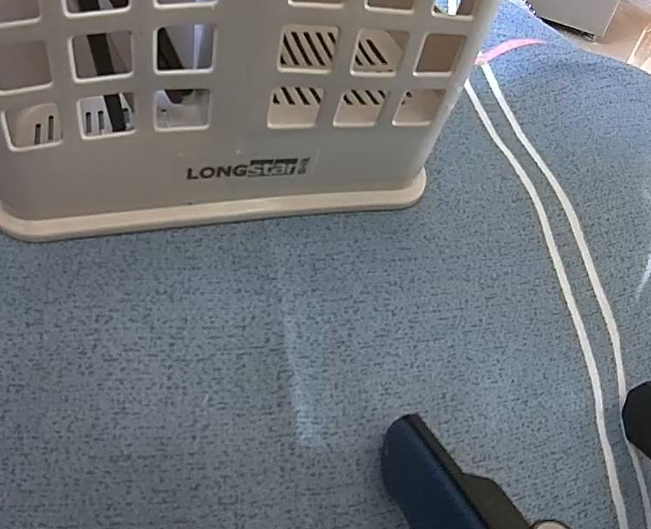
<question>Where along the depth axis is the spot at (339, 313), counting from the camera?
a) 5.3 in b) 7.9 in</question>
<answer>a)</answer>
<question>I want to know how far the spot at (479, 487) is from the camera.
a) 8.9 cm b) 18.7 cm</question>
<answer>a)</answer>
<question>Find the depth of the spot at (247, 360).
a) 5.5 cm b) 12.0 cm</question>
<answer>b)</answer>
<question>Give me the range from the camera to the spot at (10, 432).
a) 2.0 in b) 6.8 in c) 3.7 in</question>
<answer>c)</answer>
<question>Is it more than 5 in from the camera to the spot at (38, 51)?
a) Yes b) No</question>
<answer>b)</answer>
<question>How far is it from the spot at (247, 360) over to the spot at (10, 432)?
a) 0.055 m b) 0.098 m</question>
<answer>a)</answer>
